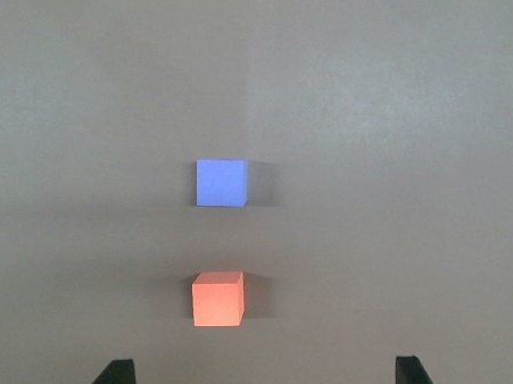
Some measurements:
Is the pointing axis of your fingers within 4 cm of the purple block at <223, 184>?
No.
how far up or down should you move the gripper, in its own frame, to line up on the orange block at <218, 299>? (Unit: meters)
The up/down offset of the orange block at <218, 299> from the tool axis, in the tool frame, is 0.117 m down.
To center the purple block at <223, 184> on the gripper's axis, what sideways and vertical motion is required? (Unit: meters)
It's 0.078 m to the left and 0.039 m up in the gripper's frame.
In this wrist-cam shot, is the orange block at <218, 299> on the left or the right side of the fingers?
From what I can see, left.
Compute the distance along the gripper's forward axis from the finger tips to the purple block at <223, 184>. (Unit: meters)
About 0.413 m, forward only.
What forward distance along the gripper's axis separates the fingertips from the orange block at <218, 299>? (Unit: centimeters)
42.1 cm or so.
